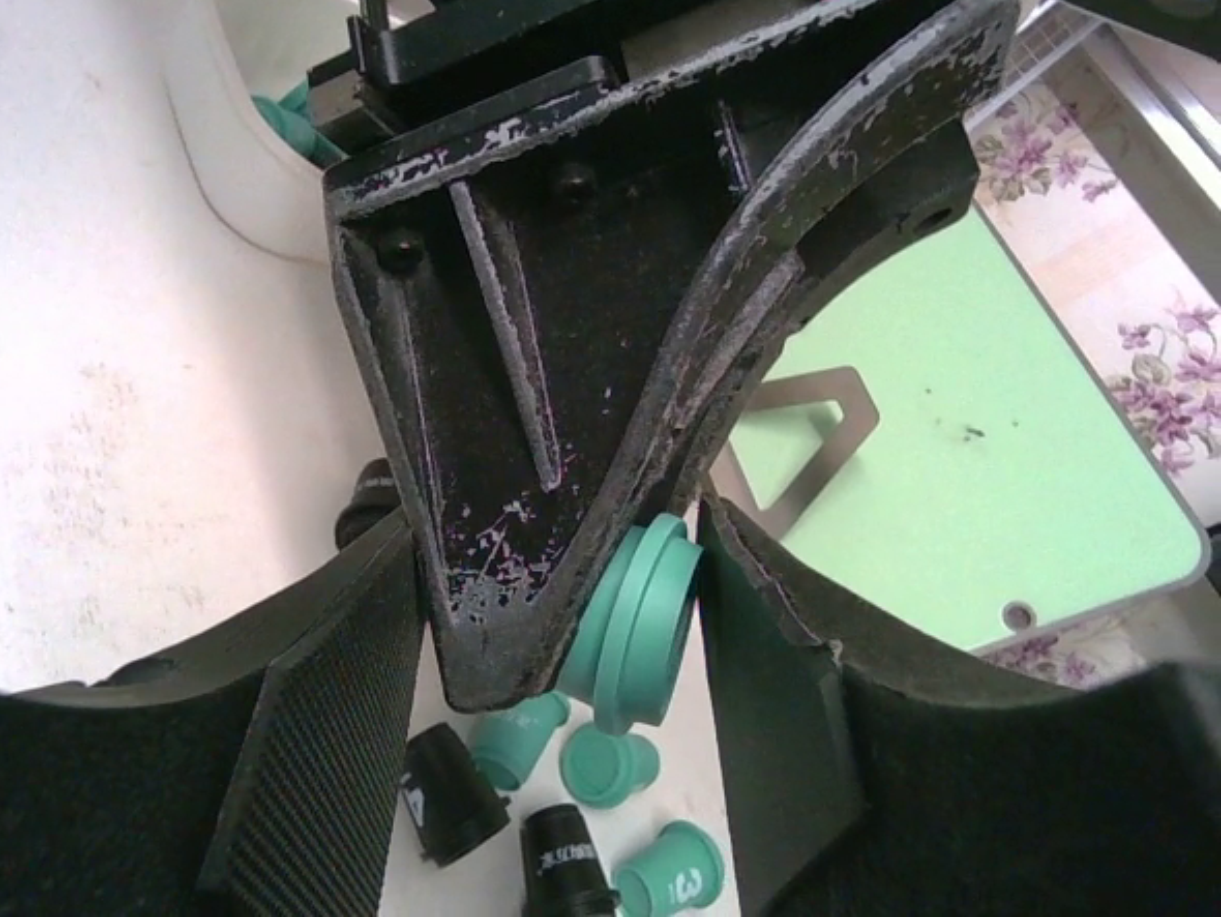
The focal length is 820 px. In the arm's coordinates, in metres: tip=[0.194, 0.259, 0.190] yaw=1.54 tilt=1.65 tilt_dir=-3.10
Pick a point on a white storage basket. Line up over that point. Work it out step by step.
White storage basket: pixel (239, 110)
Where the gripper would land: (137, 807)
Offset right in the picture ≈ -0.082 m, after correcting for the viewing angle (in raw pixels, the point is right of the landing spot)
Offset up in the picture ≈ 0.247 m
Picture right, in the arm's axes = (cos(yaw), sin(yaw)) = (cos(1.54), sin(1.54)) = (0.031, 1.000)
Picture up, in the arm's axes = (-sin(yaw), cos(yaw)) = (-1.000, 0.031)
Move = offset right × picture right + offset up × picture up = -0.082 × (0.031, 1.000) + 0.247 × (-1.000, 0.031) = (-0.250, -0.074) m
New position = tip + move = (0.194, 0.259) + (-0.250, -0.074) = (-0.056, 0.185) m
Length of the move = √((-0.250)² + (-0.074)²) = 0.261 m
Lined up before moving (within 0.02 m)? 0.261 ≥ 0.02, so no
